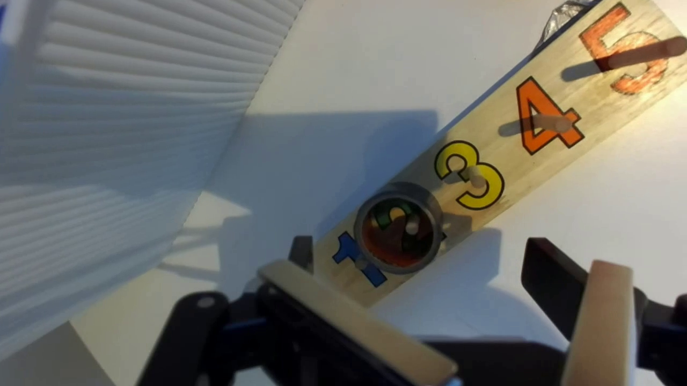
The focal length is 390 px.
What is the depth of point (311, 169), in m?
0.250
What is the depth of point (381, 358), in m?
0.077
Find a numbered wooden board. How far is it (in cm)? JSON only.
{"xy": [561, 86], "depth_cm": 19.4}
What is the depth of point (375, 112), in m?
0.233
